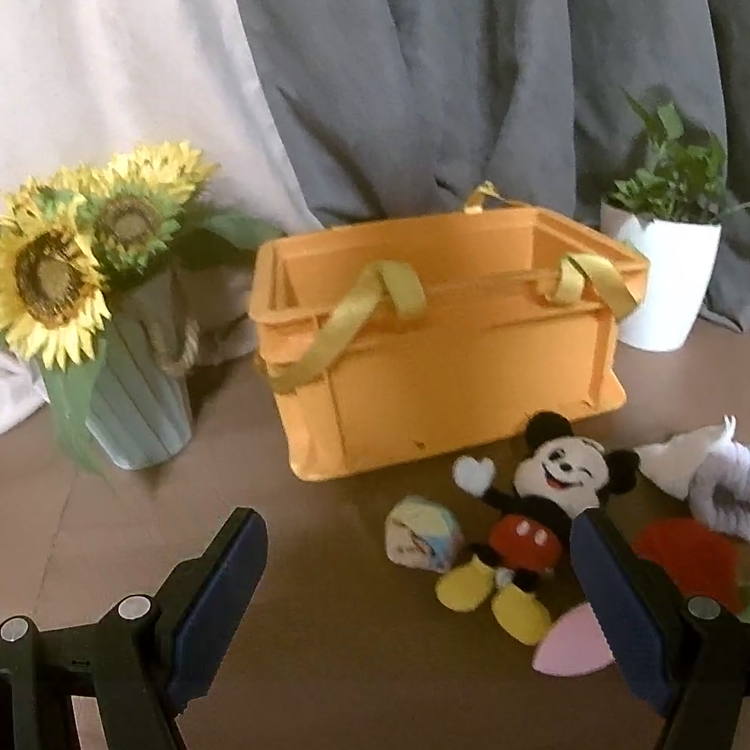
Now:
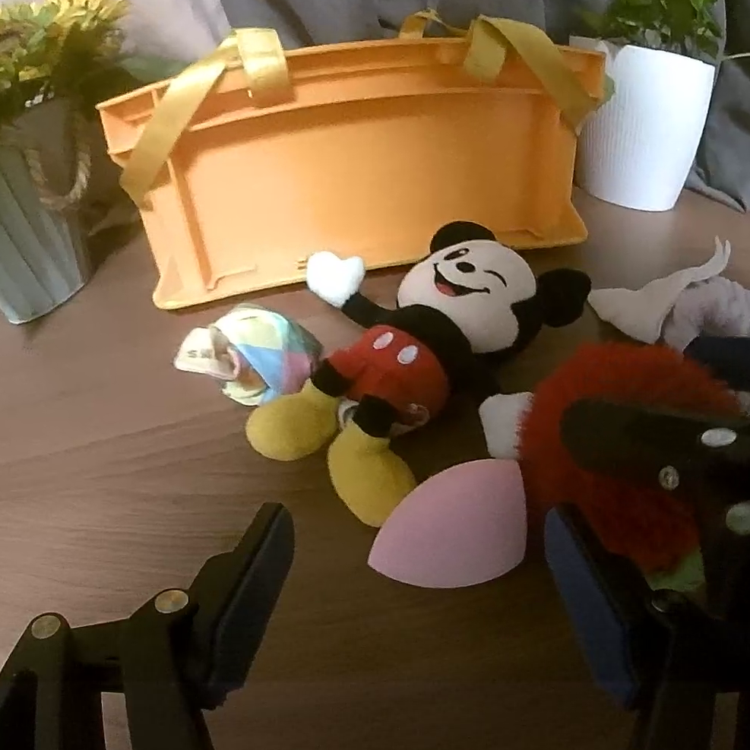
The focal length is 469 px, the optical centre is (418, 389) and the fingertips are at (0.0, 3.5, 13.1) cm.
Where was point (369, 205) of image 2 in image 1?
[476, 400]
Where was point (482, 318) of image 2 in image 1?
[579, 504]
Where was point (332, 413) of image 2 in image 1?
[491, 577]
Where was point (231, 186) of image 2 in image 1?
[370, 387]
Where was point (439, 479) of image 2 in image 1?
[567, 616]
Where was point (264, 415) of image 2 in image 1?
[448, 582]
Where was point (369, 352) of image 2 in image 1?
[515, 537]
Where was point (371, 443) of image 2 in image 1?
[526, 596]
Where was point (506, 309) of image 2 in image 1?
[593, 495]
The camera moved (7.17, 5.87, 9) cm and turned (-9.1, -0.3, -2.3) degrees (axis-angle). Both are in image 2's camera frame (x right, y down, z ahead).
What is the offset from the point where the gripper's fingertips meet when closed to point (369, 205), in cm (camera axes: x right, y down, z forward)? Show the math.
Same point in image 1: (476, 400)
Lens distortion: too large to triangulate
Estimated depth ~ 25.5 cm
Right of the camera ~ -2.8 cm
Down from the camera ~ -10.6 cm
From the fingertips = (right, down, depth) - fingertips = (-2.8, -10.6, 25.5) - (0.0, 3.5, 13.1) = (-2.8, -14.1, 12.4) cm
Between the fingers? no
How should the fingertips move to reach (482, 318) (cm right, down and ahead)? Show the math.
Same point in image 1: (579, 504)
Lens distortion: too large to triangulate
Estimated depth ~ 18.7 cm
Right of the camera = (x - centre x) * depth / focal length = (482 - 418) * 18.7 / 469 = 2.6 cm
Down from the camera = (y - centre y) * depth / focal length = (318 - 389) * 18.7 / 469 = -2.8 cm
From the fingertips = (right, down, depth) - fingertips = (2.6, -2.8, 18.7) - (0.0, 3.5, 13.1) = (2.6, -6.3, 5.6) cm
Between the fingers? no
